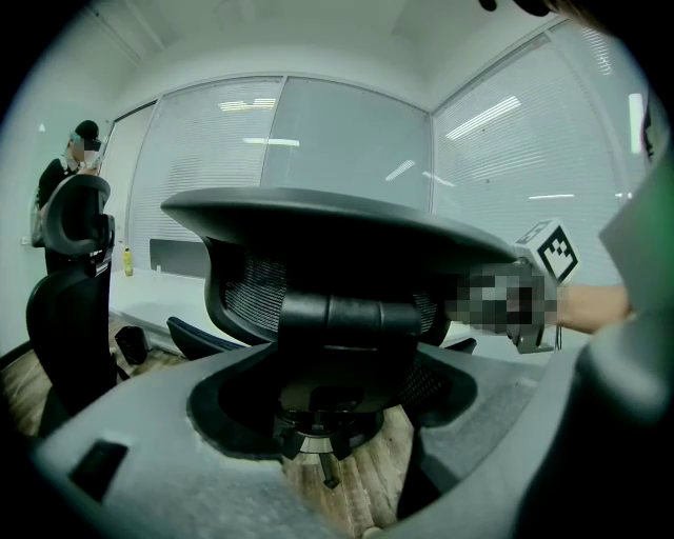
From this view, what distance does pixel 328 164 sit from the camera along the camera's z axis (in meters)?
0.943

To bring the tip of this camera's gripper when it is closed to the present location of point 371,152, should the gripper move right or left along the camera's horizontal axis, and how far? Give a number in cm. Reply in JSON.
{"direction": "right", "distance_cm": 23.3}

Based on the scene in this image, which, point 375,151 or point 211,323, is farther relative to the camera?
point 375,151

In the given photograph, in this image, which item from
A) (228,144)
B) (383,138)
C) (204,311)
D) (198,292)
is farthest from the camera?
(383,138)

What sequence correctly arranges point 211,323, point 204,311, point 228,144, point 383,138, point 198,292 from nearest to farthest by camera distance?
1. point 211,323
2. point 204,311
3. point 198,292
4. point 228,144
5. point 383,138

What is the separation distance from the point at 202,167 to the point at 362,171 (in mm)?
1114

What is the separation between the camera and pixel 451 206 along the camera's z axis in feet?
2.990

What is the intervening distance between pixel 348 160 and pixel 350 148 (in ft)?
0.308

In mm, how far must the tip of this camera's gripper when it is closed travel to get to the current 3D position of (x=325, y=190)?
1031

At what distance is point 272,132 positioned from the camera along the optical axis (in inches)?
32.88

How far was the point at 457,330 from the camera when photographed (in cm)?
62.4

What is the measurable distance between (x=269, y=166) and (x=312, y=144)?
0.323 metres

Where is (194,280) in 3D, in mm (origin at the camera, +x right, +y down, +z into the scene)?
(-932, 85, 830)

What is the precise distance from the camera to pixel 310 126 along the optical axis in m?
0.872

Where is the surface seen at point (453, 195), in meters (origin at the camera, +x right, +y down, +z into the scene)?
(0.790, -0.493, 0.886)

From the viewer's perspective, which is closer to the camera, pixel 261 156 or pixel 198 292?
pixel 198 292

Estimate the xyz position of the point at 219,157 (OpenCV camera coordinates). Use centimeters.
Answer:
(-79.4, -74.6, 79.8)

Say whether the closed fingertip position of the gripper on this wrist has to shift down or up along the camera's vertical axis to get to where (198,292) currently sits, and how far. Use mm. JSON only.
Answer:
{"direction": "down", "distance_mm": 81}

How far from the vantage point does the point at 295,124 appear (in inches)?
33.54

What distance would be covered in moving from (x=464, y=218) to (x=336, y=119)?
1098mm

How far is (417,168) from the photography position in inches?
41.11

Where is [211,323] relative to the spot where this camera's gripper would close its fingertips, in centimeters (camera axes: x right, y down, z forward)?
(-47.4, 15.5, 36.9)

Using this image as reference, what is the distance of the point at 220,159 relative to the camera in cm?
80.2

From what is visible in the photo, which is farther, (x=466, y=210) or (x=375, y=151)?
(x=375, y=151)

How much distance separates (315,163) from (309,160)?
0.047 m

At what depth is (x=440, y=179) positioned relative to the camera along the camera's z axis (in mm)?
986

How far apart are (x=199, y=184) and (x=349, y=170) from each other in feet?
3.386
